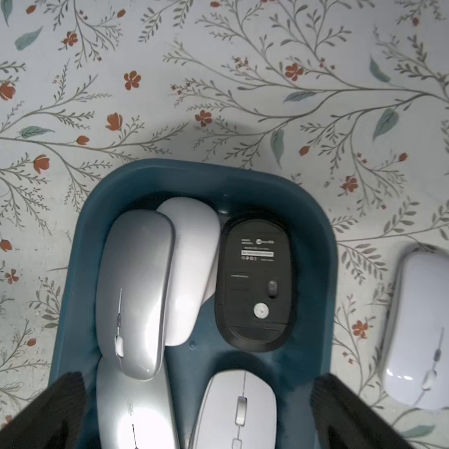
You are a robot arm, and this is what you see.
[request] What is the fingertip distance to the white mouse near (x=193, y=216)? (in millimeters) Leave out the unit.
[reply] 125
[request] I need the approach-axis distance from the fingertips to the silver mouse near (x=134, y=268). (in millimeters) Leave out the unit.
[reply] 84
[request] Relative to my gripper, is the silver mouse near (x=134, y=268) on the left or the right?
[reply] left
